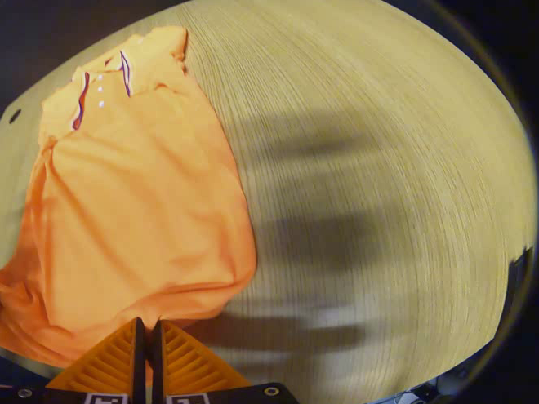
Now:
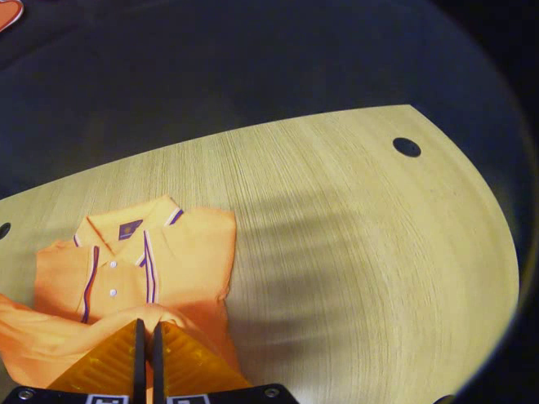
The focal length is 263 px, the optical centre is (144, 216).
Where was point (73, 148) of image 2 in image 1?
[63, 41]
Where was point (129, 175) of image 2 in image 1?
[109, 46]
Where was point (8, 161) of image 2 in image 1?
[12, 67]
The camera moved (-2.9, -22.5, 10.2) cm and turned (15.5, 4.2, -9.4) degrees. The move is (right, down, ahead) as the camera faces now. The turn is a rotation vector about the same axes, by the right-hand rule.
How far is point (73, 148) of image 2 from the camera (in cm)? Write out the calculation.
Same point in image 1: (63, 41)
Lens distortion: too large to triangulate
Depth by eye ~ 50.8 cm
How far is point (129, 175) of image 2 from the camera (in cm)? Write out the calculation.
Same point in image 1: (109, 46)
Lens distortion: too large to triangulate
Depth by eye ~ 48.3 cm
